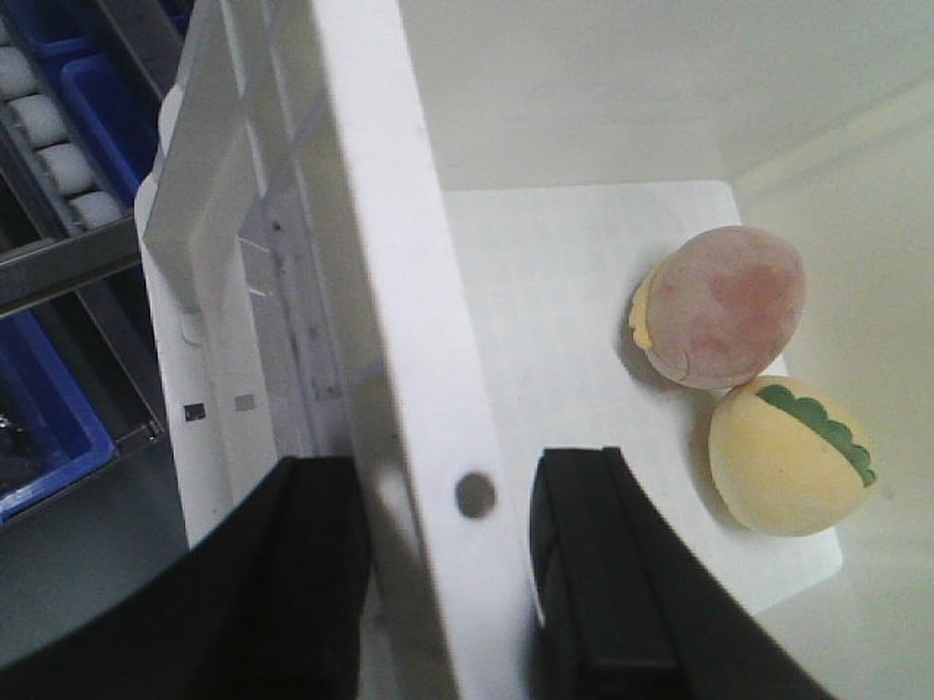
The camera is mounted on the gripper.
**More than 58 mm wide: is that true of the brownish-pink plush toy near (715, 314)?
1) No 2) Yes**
2

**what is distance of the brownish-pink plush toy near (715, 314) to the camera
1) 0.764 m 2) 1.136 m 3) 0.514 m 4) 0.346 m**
4

